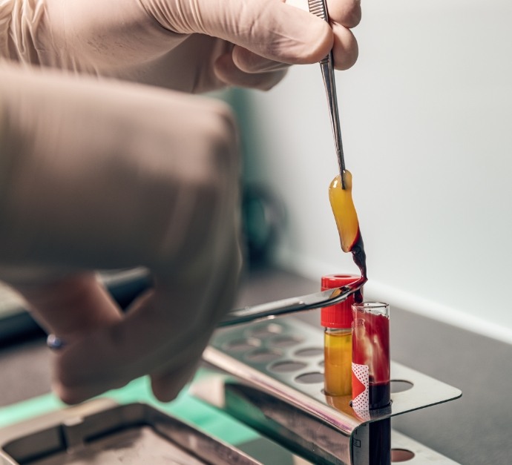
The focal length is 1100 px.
**what depth is the vial with yellow liquid at
Roughly is fine.**
52 cm.

**Has the transparent glass tube at <371, 354> got more than 20 cm of space between it and the camera? True or false?**
True.

**Distance of the red tube cap from the lens? Roughly is fine.**
51 cm.

**Give the depth of the spot at pixel <453, 104> relative to the camera. Roughly is fine.**
67 cm.

**What's the range from the camera to the spot at pixel <230, 148>? Roughly is fine.**
37 cm.

**Need depth of the spot at pixel <179, 172> from the camera. Roughly is fine.**
36 cm.

**what is distance of the spot at pixel <283, 17> to the camera
Roughly is fine.**
49 cm.

